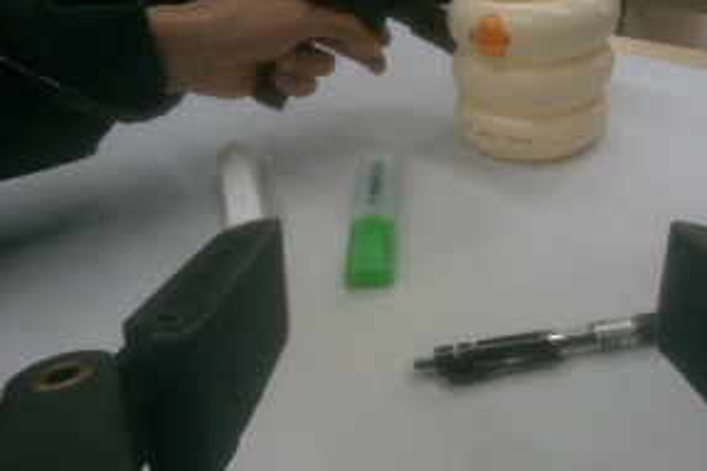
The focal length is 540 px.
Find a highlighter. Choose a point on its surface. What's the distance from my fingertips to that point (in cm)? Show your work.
Where the fingertips would meet: pixel (465, 246), depth ≈ 11.2 cm
Highlighter: pixel (370, 237), depth ≈ 27.7 cm
Ahead = object depth − fingertip depth = 27.7 − 11.2 = 16.5 cm
Right of the fingertips ≈ -3.6 cm
Down from the fingertips ≈ 0.5 cm
Distance = √(ahead² + right² + down²) = √(16.5² + (-3.6)² + 0.5²) = 16.9 cm
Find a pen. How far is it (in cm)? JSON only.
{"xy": [469, 361], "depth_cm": 21.5}
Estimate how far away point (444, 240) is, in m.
0.292
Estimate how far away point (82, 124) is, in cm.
29.5
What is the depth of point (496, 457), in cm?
19.1
